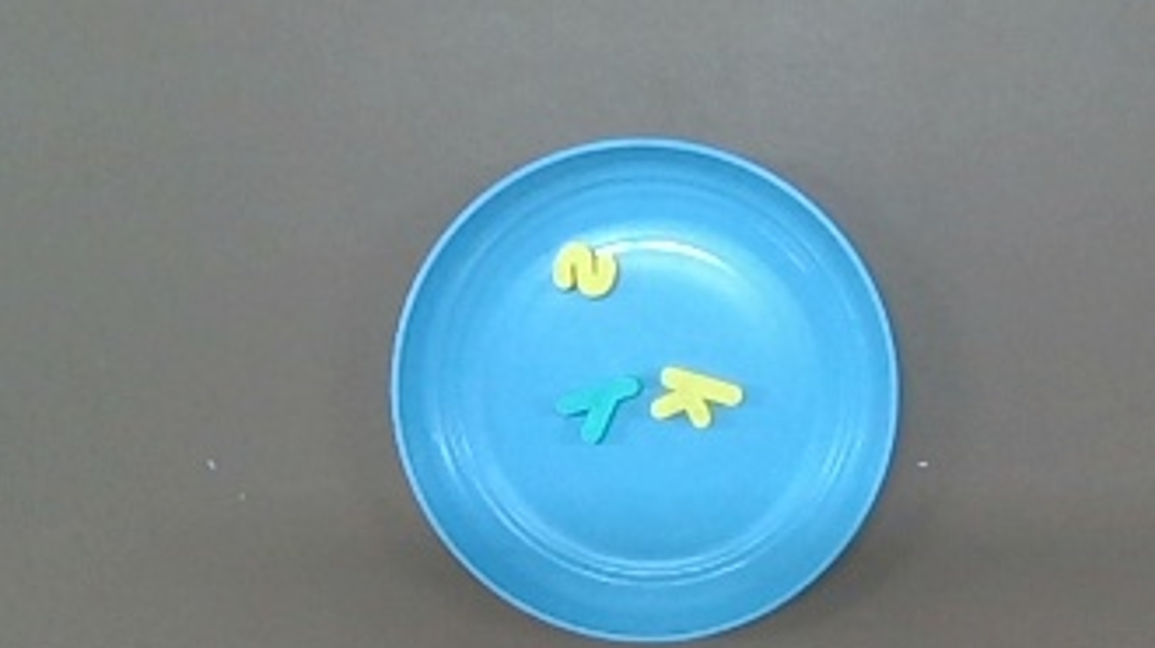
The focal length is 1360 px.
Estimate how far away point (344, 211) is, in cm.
54.7
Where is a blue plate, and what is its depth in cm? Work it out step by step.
Position in the image: (645, 369)
Edge pixels: (393, 390), (897, 390)
Apparent size = 897 - 393 = 504 px
Real size ≈ 19.7 cm
Distance from the camera = focal length * real size / apparent size = 1360 * 19.7 / 504 = 53.2 cm
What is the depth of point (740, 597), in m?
0.543
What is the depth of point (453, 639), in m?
0.567
